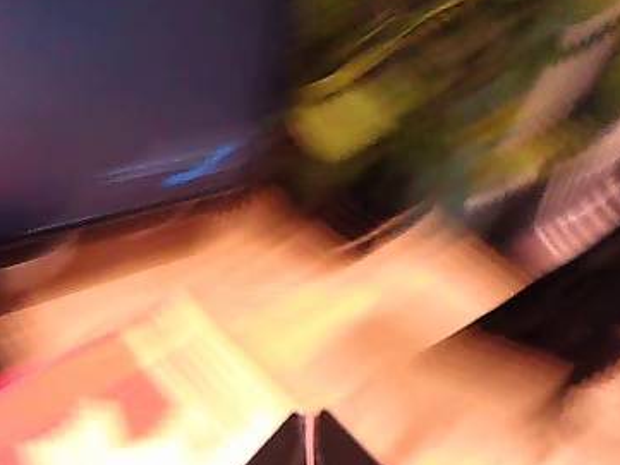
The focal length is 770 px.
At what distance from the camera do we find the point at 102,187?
471 millimetres

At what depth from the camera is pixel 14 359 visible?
0.505 m

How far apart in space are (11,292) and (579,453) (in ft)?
1.450

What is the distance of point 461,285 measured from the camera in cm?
71.5

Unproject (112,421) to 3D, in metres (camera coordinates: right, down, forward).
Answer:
(-0.096, 0.092, 0.371)

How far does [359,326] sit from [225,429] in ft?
0.853

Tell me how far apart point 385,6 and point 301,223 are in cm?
20.5

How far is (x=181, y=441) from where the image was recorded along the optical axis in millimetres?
375

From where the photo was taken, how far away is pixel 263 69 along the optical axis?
1.638 feet

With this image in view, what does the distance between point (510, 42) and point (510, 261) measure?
0.756ft

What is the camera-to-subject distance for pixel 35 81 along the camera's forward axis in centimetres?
39.1

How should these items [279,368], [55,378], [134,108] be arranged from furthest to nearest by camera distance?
1. [279,368]
2. [134,108]
3. [55,378]

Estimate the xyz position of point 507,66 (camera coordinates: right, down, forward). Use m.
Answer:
(0.159, -0.134, 0.640)

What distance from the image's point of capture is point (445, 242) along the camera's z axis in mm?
760

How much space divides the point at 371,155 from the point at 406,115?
4.4cm

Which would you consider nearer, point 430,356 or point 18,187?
point 18,187

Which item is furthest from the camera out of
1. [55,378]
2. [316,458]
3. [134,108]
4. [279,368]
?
[279,368]

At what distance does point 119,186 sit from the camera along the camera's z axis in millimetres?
480

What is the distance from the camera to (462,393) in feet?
2.009

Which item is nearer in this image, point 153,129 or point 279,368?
point 153,129

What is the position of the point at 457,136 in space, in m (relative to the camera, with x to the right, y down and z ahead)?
(0.128, -0.084, 0.684)

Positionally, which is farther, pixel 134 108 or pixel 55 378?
pixel 134 108

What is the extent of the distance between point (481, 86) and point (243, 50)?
0.251 m
